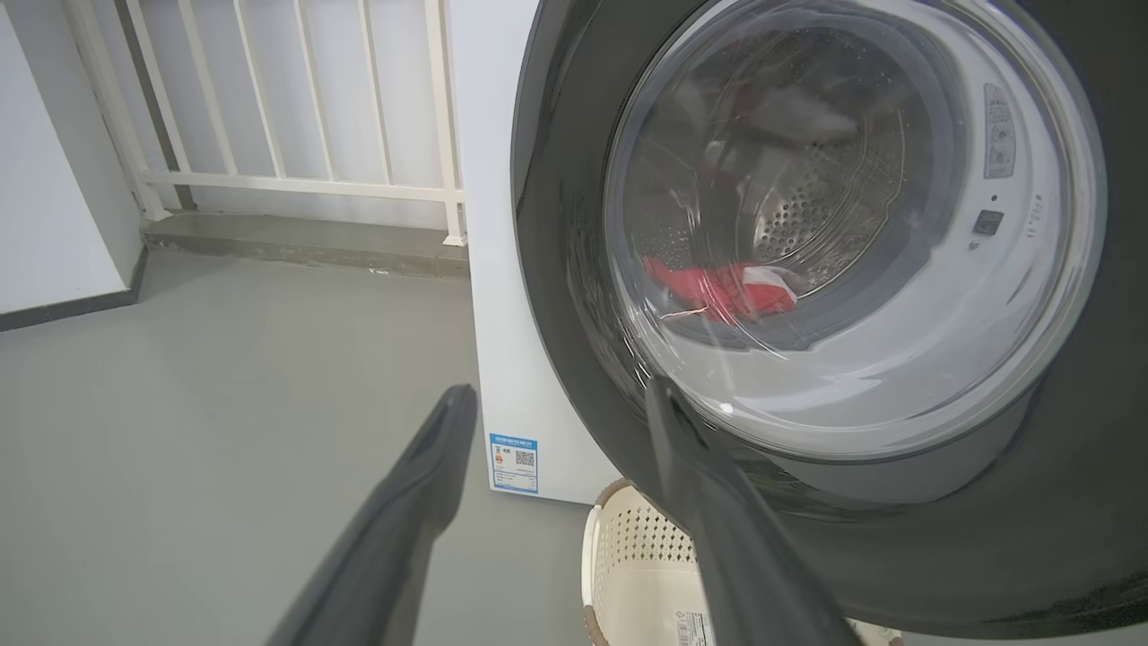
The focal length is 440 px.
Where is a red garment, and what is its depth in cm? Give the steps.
Position in the image: (715, 290)
Edges: (669, 289), (792, 296)
Size in the image = √((792 − 669)² + (296 − 289)²) = 123 px
Physical size ≈ 13.7 cm
Distance = focal length × physical size / size in the image = 440 × 13.7 / 123 = 49.0 cm
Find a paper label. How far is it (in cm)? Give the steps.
Position in the image: (512, 449)
Edges: (491, 463), (537, 463)
Size in the image = 537 − 491 = 46 px
Physical size ≈ 6.1 cm
Distance = focal length × physical size / size in the image = 440 × 6.1 / 46 = 58.3 cm
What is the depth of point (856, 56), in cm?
34.1
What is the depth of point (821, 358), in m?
0.461
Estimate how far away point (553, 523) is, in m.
0.573
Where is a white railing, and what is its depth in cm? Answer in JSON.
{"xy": [149, 178], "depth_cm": 113.1}
